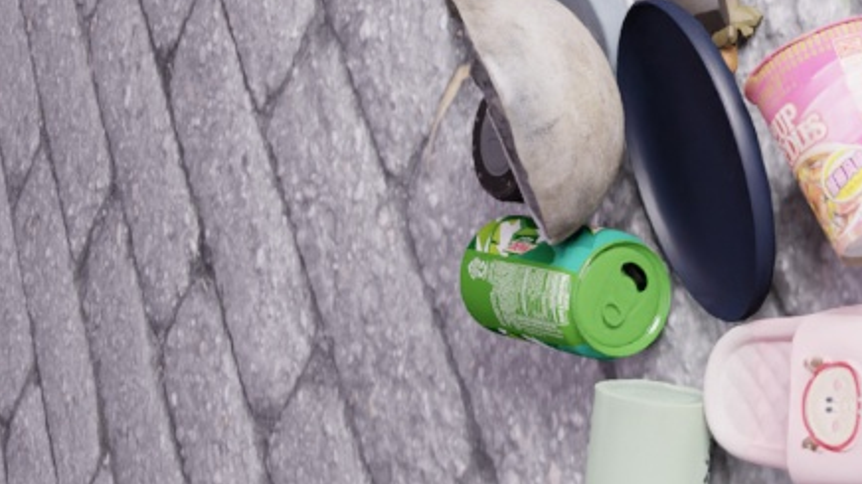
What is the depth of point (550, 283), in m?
1.15
